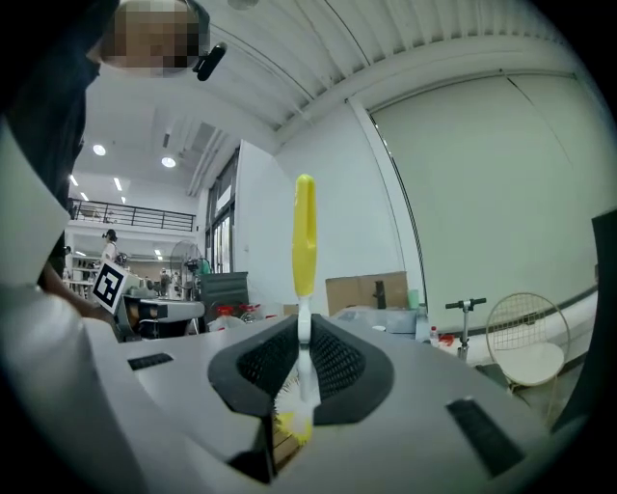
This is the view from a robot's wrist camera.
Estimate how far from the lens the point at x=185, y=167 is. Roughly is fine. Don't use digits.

four hundred thirty-eight centimetres

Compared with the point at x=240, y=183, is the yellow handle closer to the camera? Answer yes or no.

yes

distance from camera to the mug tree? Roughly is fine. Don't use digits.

mug tree not found

